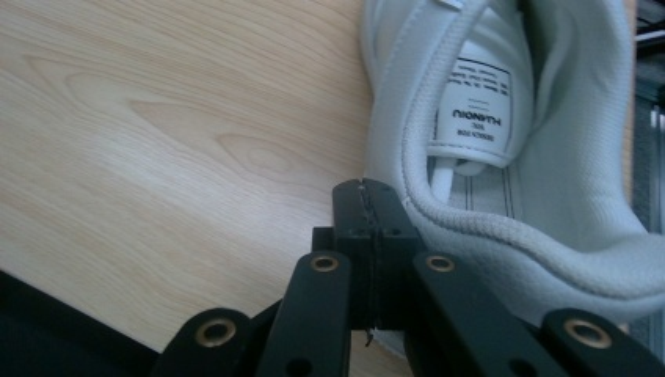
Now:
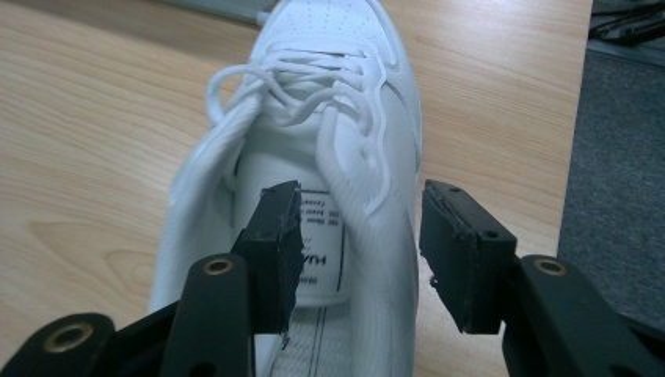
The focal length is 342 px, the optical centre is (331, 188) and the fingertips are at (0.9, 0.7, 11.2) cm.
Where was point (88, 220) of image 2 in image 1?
[192, 104]
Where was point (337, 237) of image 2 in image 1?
[508, 105]
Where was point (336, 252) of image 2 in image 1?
[507, 117]
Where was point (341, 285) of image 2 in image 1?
[507, 148]
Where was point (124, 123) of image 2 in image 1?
[218, 20]
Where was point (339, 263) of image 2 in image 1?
[509, 127]
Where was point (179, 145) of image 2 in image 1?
[281, 47]
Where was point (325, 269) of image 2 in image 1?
[500, 130]
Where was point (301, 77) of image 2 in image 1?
out of view
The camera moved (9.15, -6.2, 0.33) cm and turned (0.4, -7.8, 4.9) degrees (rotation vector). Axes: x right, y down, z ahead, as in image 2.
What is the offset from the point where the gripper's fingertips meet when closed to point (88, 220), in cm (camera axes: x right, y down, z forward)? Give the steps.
Same point in image 1: (192, 104)
Lens distortion: small
Without the rotation = (192, 104) rotated by (-0.4, 7.8, -4.9) degrees = (238, 120)
Parallax in x = 238 - 88 = 150 px
Pixels from centre = 238 - 331 = -93 px
Depth = (focal length * move right - pixels from centre * move ahead) / parallax = (342 * 9.15 - (-93) * 0.33) / 150 = (3129.3 - (-30.69)) / 150 = 3159.99 / 150 = 21.1 cm
Right of the camera ~ -15.2 cm
Down from the camera ~ 2.0 cm
From the fingertips = (right, down, depth) - fingertips = (-15.2, 2.0, 21.1) - (0.9, 0.7, 11.2) = (-16.1, 1.3, 9.9) cm
Between the fingers? no
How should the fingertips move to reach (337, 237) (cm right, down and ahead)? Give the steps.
Same point in image 1: (508, 105)
Lens distortion: small
Without the rotation = (508, 105) rotated by (-0.4, 7.8, -4.9) degrees = (563, 83)
Parallax in x = 563 - 337 = 226 px
Pixels from centre = 563 - 331 = 232 px
Depth = (focal length * move right - pixels from centre * move ahead) / parallax = (342 * 9.15 - 232 * 0.33) / 226 = (3129.3 - 76.56) / 226 = 3052.74 / 226 = 13.5 cm
Right of the camera = (x - centre x) * depth / focal length = (337 - 331) * 13.5 / 342 = 0.2 cm
Down from the camera = (y - centre y) * depth / focal length = (237 - 188) * 13.5 / 342 = 1.9 cm
From the fingertips = (right, down, depth) - fingertips = (0.2, 1.9, 13.5) - (0.9, 0.7, 11.2) = (-0.7, 1.2, 2.3) cm
Between the fingers? no
